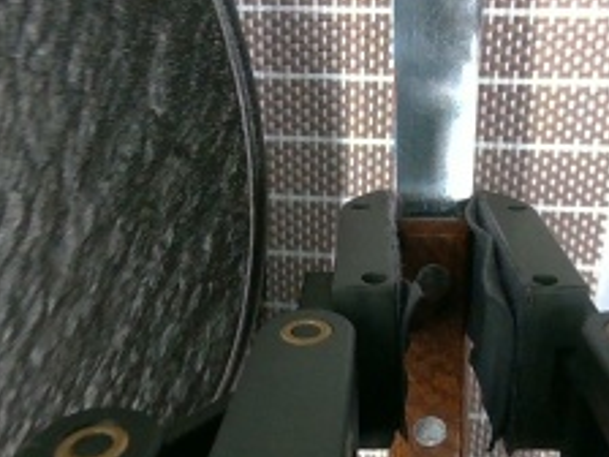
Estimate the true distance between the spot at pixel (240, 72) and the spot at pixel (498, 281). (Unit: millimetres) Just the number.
57
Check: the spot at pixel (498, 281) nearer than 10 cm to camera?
Yes
